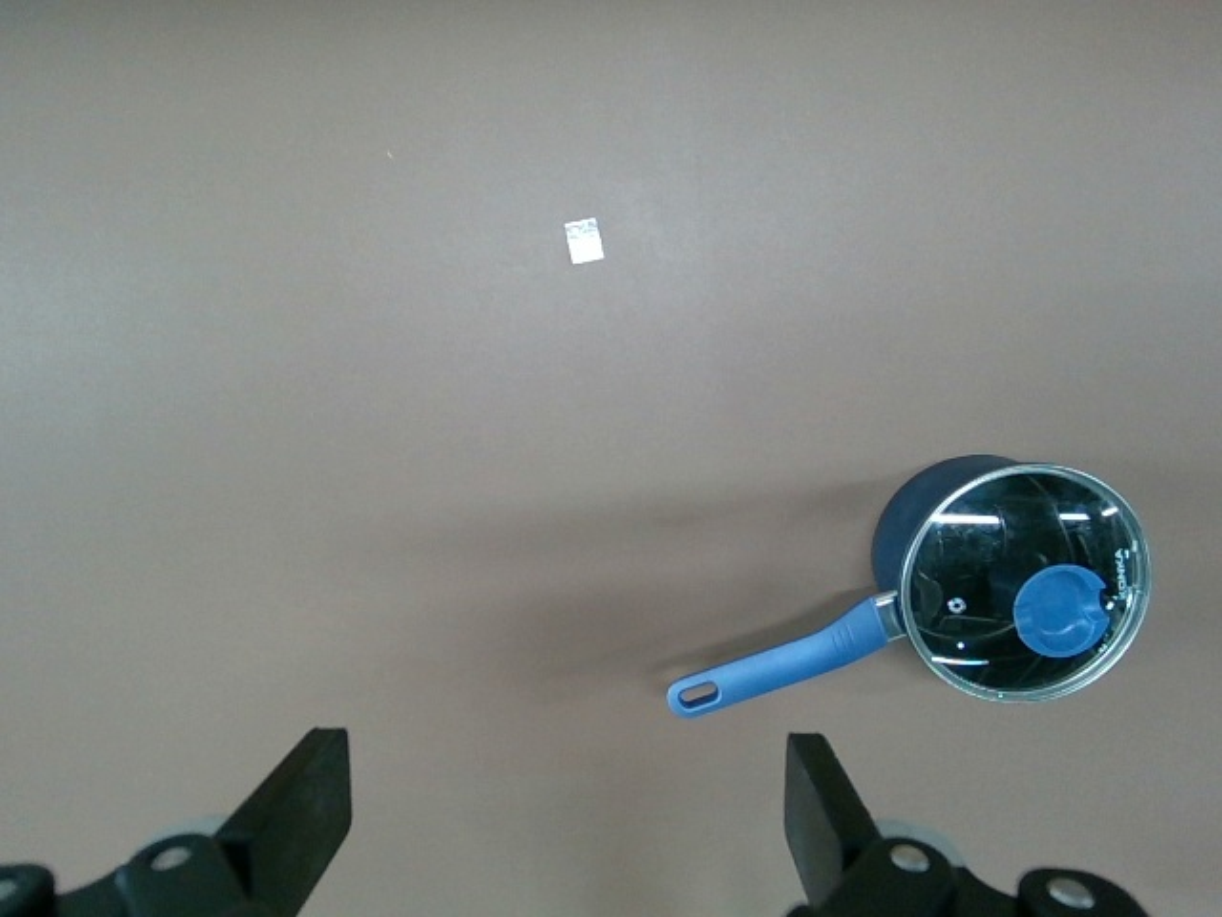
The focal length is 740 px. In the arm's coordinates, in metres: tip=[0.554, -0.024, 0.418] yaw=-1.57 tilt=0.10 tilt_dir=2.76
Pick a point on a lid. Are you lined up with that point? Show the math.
Lid: at (1024, 583)
Going straight down, the gripper lands at: (624, 447)
Error right in the picture ≈ 0.268 m
Error up in the picture ≈ -0.080 m
Picture right, in the arm's axes = (cos(yaw), sin(yaw)) = (cos(-1.57), sin(-1.57)) = (0.001, -1.000)
Picture up, in the arm's axes = (-sin(yaw), cos(yaw)) = (1.000, 0.001)
Move = error right × picture right + error up × picture up = 0.268 × (0.001, -1.000) + (-0.080) × (1.000, 0.001) = (-0.080, -0.268) m
New position = tip + move = (0.554, -0.024) + (-0.080, -0.268) = (0.474, -0.292) m
Length of the move = √((-0.080)² + (-0.268)²) = 0.280 m
Lined up (within 0.02 m)? 0.280 ≥ 0.02, so no
